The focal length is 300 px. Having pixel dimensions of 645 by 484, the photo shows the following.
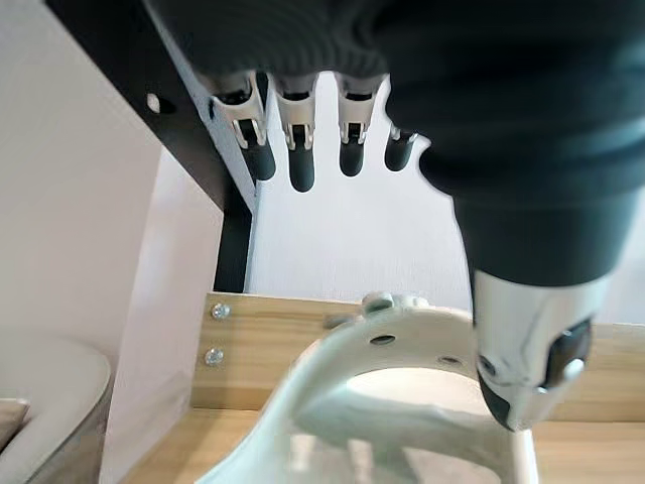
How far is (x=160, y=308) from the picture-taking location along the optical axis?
0.196m

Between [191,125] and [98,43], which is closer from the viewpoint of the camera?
[98,43]

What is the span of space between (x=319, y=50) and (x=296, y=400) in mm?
134

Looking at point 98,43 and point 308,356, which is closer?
point 98,43

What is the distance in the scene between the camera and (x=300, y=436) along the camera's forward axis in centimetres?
11.8

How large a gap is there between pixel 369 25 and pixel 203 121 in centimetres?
8.2

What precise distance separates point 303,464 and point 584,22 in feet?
0.446

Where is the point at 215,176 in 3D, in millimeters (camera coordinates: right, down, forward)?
(-59, -38, 156)

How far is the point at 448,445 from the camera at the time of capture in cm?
13.6

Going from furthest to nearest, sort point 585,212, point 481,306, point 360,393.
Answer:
point 360,393 → point 481,306 → point 585,212

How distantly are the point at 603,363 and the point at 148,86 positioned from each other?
28.9 centimetres

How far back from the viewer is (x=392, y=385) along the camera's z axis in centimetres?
15.9

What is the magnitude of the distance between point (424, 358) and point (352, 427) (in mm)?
46

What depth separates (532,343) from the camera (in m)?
0.065

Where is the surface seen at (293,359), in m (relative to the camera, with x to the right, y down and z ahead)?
(-0.021, 0.063, 0.174)

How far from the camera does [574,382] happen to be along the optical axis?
19.3 centimetres

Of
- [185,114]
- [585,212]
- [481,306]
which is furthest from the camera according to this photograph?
[185,114]

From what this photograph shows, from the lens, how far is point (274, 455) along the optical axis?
109 millimetres

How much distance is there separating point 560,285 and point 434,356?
3.77 inches

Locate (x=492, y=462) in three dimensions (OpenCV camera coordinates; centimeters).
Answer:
(6.8, 9.0, 12.7)

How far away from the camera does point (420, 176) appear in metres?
0.273

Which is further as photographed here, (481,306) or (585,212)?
(481,306)

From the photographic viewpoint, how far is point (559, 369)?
0.071 m
